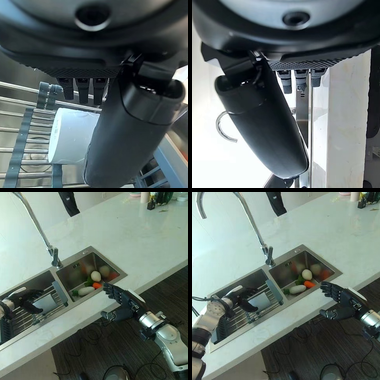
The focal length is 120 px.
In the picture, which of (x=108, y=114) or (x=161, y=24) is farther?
(x=108, y=114)

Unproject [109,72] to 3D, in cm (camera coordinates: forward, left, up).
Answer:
(7.9, -1.0, 1.4)

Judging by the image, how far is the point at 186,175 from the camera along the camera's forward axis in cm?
14.3

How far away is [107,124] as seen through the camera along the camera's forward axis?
0.213 ft

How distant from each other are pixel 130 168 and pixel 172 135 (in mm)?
506

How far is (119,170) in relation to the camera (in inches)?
2.87

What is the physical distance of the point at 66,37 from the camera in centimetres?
4.7

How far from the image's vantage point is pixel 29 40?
4.8cm

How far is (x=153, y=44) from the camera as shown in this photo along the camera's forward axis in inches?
1.90

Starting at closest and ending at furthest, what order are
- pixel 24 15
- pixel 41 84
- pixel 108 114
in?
1. pixel 24 15
2. pixel 108 114
3. pixel 41 84

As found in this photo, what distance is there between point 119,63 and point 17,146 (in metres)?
0.190

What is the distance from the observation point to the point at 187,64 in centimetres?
5.7

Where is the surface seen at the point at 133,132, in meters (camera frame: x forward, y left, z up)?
(0.058, -0.019, -0.019)

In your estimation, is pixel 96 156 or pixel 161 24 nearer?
pixel 161 24

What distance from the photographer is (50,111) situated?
0.775 feet

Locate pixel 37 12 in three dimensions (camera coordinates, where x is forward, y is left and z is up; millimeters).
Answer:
(41, 19, 28)

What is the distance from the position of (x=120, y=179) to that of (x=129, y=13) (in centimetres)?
9.3

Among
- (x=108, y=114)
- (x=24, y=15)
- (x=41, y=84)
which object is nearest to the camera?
(x=24, y=15)

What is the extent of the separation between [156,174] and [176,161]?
4.0 cm

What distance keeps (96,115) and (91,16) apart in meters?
0.134

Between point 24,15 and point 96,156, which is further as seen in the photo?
point 96,156

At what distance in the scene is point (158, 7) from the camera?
4.0cm

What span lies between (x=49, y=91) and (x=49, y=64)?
166 mm
